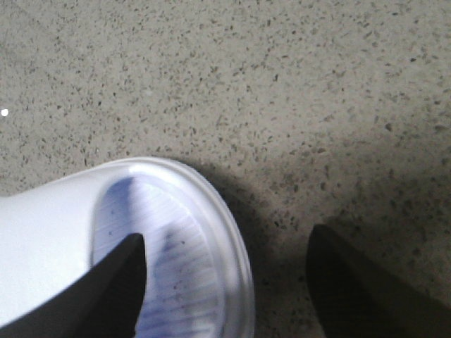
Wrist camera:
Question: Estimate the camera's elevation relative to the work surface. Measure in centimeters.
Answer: About 13.4 centimeters.

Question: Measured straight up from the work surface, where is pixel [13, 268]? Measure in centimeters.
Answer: About 4.7 centimeters.

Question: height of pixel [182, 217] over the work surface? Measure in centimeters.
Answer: About 2.3 centimeters.

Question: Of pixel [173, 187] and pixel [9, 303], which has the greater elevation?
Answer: Pixel [9, 303].

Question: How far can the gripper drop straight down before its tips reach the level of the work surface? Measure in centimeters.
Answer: About 2.2 centimeters.

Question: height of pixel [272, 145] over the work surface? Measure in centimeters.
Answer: About 0.0 centimeters.

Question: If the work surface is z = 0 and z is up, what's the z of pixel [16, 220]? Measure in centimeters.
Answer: About 4.4 centimeters.

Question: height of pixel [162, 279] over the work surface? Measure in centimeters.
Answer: About 1.8 centimeters.

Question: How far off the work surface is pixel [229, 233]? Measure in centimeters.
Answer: About 2.8 centimeters.

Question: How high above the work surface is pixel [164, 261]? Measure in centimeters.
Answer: About 1.8 centimeters.

